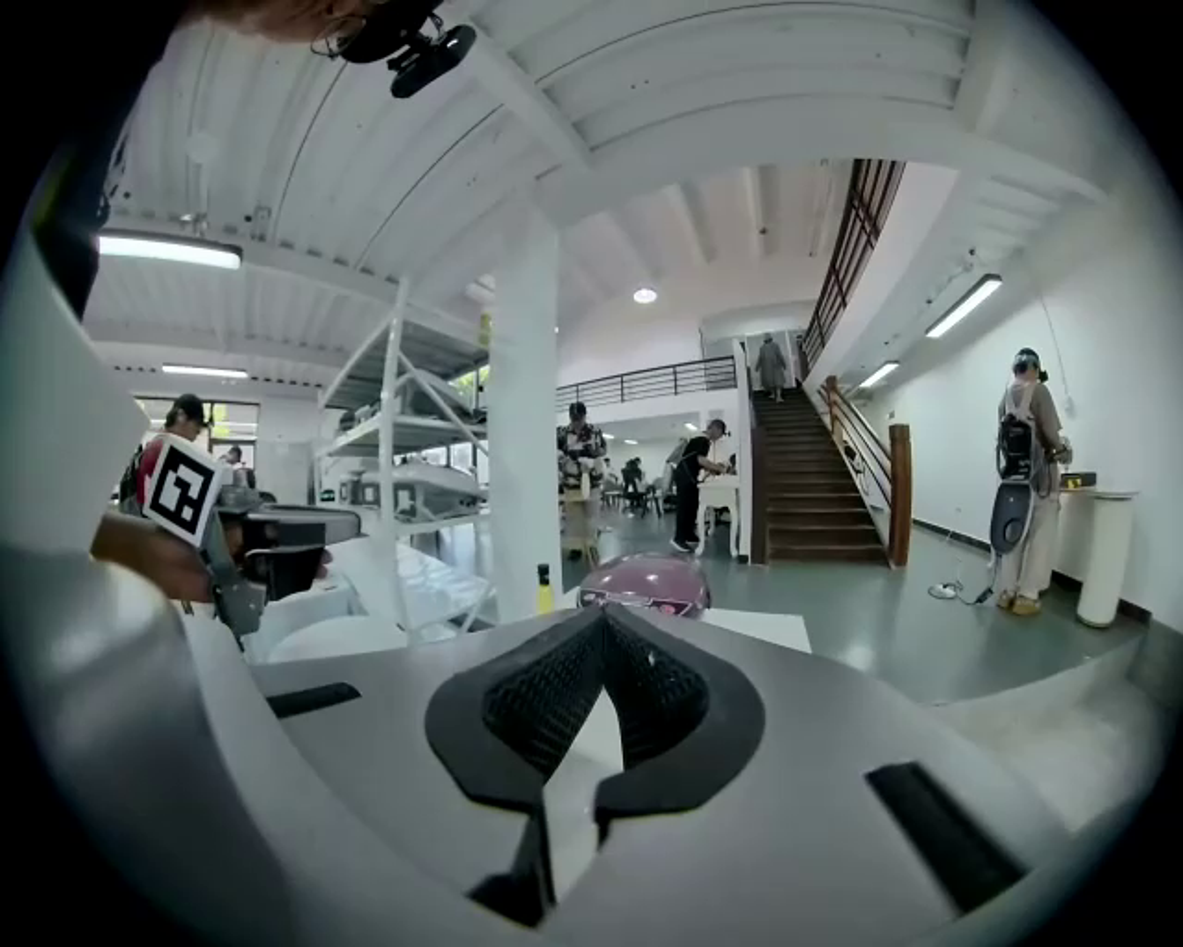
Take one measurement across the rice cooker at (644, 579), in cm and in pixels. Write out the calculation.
Real size: about 25.1 cm
Edges: (589, 573), (708, 587)
Size in pixels = sqrt((708 - 589)^2 + (587 - 573)^2) = 120 px
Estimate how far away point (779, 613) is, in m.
1.554
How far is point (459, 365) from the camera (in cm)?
148.4
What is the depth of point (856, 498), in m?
2.531
